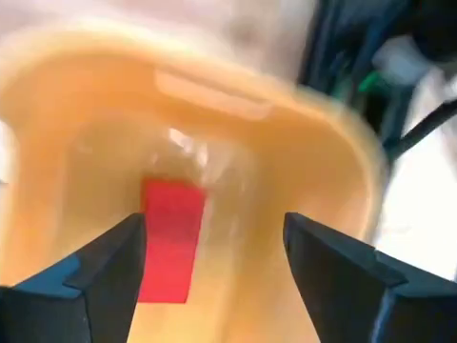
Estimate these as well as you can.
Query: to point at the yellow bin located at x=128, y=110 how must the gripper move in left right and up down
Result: 4.4 cm to the left, 2.8 cm up
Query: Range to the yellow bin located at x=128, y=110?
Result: 16.8 cm
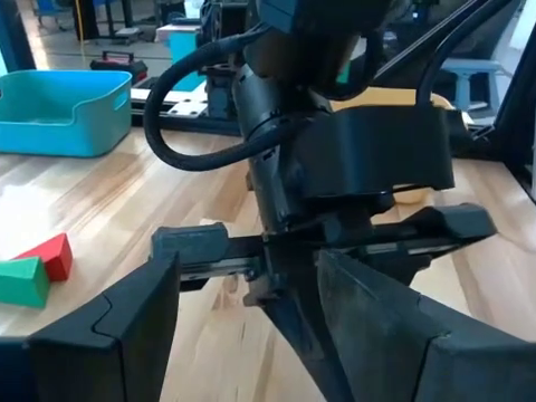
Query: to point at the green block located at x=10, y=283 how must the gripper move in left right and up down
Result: 16.0 cm to the left, 8.5 cm down
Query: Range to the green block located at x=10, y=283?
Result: 25.7 cm
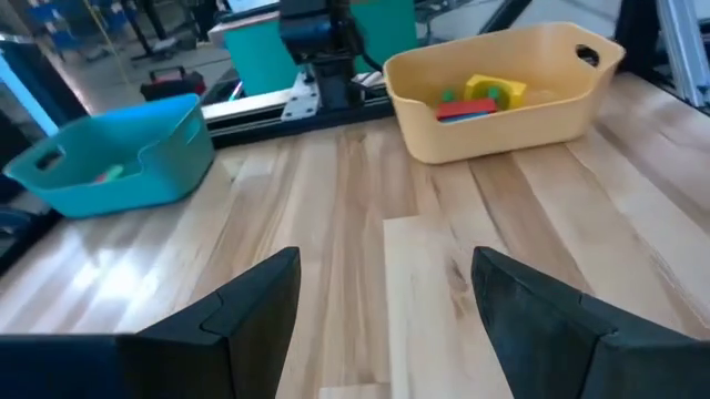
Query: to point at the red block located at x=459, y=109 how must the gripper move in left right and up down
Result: 10.0 cm to the right, 1.8 cm up
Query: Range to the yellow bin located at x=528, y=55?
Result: 41.2 cm
